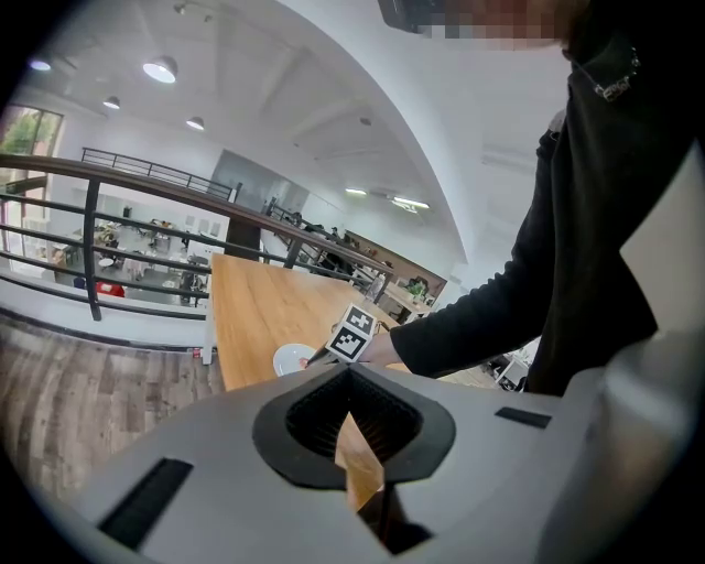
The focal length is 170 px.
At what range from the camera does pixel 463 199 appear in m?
1.993

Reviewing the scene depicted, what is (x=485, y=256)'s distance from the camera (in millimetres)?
3602

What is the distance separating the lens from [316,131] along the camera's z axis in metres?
3.420

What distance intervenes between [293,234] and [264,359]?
726 millimetres

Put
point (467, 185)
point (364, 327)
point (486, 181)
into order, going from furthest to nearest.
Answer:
point (486, 181) → point (467, 185) → point (364, 327)

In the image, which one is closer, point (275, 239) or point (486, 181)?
point (486, 181)

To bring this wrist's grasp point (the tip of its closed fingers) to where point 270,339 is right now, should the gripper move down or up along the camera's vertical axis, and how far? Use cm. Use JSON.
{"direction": "down", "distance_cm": 10.8}

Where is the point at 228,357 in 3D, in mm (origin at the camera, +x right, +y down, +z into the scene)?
(-282, 170, 313)

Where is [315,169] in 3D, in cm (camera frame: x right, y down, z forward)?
(-129.6, -412.2, 523.7)

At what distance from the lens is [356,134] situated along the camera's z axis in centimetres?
304.1

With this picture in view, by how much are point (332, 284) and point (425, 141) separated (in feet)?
4.667

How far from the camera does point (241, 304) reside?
494 millimetres

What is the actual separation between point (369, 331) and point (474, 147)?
2.833 m

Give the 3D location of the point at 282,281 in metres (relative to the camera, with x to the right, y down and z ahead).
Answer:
(-0.348, -0.011, 0.803)

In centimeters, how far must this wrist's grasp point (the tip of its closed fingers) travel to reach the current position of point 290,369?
35.4

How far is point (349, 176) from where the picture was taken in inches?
209.37

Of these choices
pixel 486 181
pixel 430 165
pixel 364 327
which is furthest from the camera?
pixel 486 181

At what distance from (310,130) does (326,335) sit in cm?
524.4

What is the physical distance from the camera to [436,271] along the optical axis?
177.99 inches

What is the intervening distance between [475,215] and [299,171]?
213.79 inches

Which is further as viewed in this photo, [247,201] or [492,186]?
[247,201]

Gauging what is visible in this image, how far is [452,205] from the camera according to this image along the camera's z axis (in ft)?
5.968

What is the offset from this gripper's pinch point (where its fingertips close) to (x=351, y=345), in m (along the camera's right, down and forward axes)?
(-0.008, 0.057, 0.178)

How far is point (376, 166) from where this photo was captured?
12.994 feet

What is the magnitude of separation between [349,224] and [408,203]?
9.205 feet

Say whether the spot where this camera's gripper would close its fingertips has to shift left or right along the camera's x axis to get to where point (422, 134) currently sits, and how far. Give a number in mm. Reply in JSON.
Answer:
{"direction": "right", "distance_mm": 566}

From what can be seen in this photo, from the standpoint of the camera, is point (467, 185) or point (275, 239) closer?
point (467, 185)
